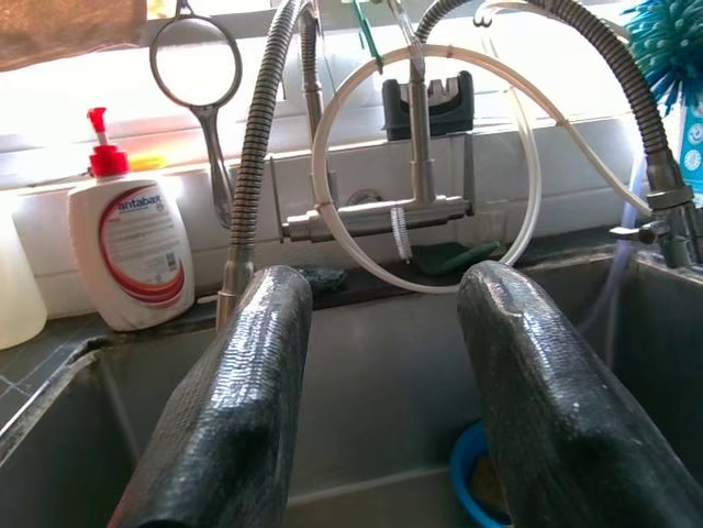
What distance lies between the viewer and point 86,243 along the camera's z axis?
35.7cm

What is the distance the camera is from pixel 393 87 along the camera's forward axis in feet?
1.345

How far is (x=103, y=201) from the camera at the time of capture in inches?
13.96

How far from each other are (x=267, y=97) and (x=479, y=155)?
26.3 cm

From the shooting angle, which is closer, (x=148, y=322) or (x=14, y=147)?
(x=148, y=322)

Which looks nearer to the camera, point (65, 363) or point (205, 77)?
point (65, 363)

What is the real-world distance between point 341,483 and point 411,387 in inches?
5.20

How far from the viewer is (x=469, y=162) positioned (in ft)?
1.414

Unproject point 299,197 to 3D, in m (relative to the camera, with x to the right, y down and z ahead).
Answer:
(-0.052, -0.060, 0.403)

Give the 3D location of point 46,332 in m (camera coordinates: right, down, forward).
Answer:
(-0.290, 0.066, 0.405)

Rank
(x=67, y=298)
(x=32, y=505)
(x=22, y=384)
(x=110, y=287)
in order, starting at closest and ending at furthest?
(x=32, y=505)
(x=22, y=384)
(x=110, y=287)
(x=67, y=298)

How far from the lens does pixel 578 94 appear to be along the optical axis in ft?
1.610

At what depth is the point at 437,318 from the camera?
43.5 centimetres

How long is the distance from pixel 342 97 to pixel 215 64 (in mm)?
131

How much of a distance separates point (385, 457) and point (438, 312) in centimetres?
17.2

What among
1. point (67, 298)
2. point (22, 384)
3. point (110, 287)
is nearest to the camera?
point (22, 384)

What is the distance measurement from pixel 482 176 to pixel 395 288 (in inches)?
5.79

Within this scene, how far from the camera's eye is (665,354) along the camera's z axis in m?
0.410

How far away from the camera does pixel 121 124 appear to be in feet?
1.490

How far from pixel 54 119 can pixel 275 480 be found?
1.709 feet

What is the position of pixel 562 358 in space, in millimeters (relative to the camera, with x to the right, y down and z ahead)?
(30, 14, 64)

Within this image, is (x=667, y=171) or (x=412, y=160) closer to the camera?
(x=667, y=171)

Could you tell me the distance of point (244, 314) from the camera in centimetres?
7.5
